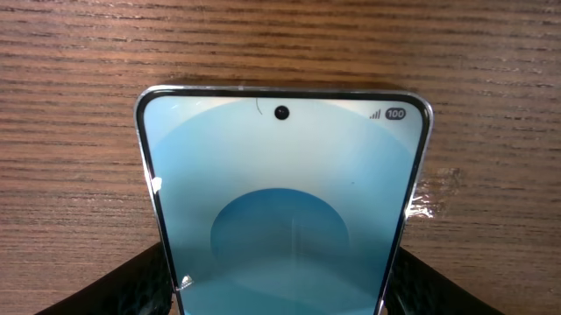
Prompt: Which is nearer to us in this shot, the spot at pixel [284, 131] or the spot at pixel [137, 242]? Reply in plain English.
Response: The spot at pixel [284, 131] is closer to the camera.

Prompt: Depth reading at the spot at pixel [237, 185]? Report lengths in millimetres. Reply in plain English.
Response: It's roughly 72 mm from the lens.

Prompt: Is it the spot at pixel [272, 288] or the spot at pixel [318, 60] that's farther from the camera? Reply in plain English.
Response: the spot at pixel [272, 288]

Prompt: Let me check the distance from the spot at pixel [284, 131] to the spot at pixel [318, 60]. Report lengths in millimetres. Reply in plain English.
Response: Straight line: 20 mm.

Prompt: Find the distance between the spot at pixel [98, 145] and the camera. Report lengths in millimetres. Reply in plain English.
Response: 78 mm from the camera.

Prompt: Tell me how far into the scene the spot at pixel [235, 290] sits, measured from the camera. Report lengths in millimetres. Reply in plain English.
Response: Somewhere near 91 mm.

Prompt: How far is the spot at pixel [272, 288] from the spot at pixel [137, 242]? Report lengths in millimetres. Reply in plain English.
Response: I get 47 mm.

